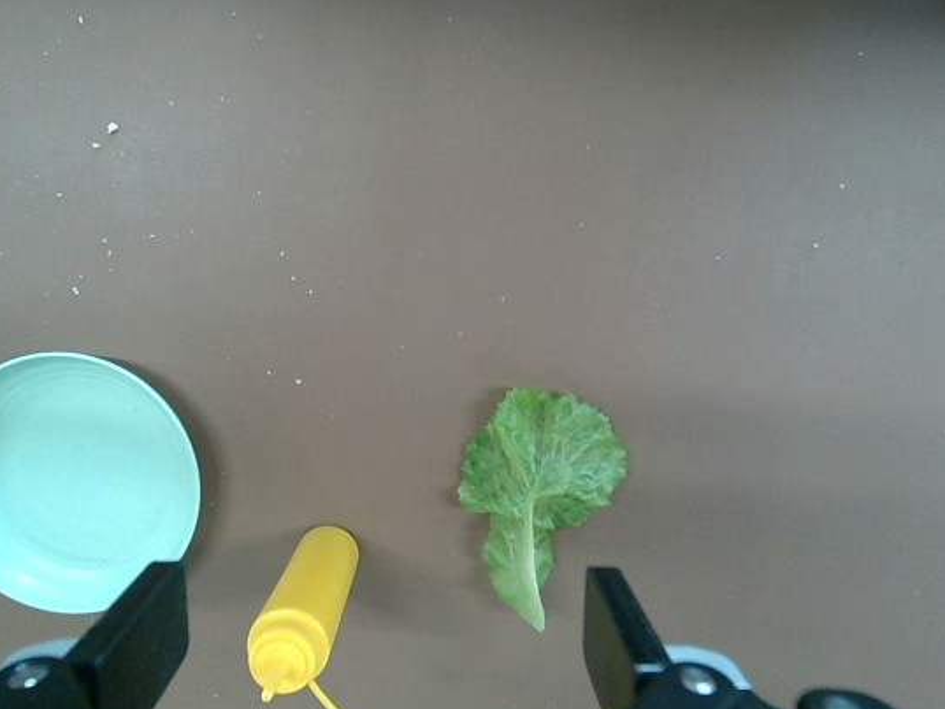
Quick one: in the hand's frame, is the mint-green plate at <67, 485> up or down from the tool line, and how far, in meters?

0.096 m down

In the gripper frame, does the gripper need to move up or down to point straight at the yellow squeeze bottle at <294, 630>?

down

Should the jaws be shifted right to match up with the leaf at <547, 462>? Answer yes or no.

yes

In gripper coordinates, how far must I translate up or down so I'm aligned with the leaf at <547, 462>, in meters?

0.071 m down

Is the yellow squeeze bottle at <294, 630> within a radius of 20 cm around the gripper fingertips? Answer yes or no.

no

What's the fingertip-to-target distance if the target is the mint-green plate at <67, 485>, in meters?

0.449 m

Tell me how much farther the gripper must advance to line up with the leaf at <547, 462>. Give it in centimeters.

32.4 cm

